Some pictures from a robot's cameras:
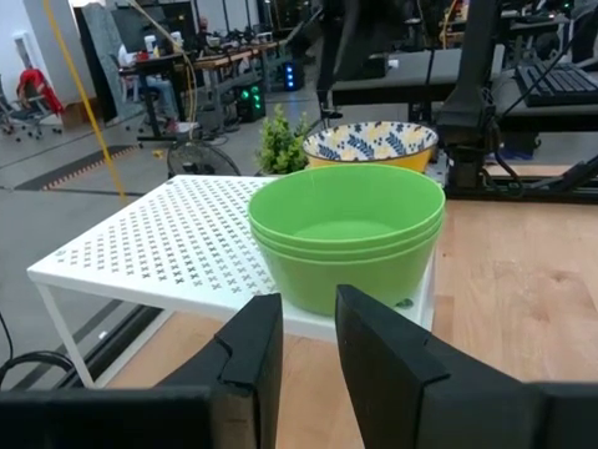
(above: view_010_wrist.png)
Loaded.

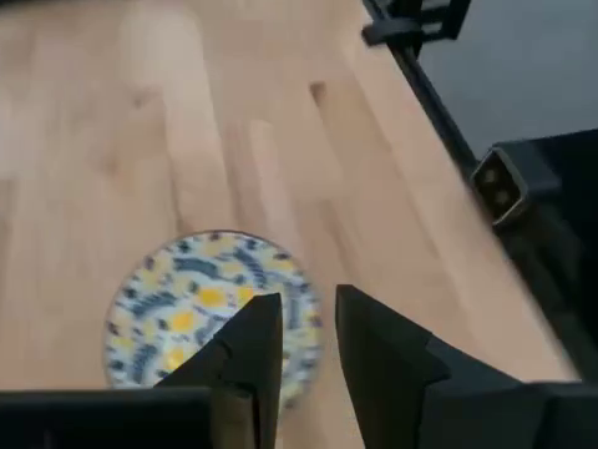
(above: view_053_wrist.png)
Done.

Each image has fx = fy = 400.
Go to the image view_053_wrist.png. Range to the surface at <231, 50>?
17.6 inches

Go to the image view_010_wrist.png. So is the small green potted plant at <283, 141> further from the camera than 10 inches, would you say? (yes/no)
Yes

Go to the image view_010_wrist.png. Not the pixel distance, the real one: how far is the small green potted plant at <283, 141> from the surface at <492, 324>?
17.8 inches

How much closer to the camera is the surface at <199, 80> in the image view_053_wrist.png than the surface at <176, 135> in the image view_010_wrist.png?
146.4 inches

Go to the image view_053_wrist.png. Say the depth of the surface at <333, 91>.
16.0 inches

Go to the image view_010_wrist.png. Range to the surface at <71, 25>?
185.6 inches

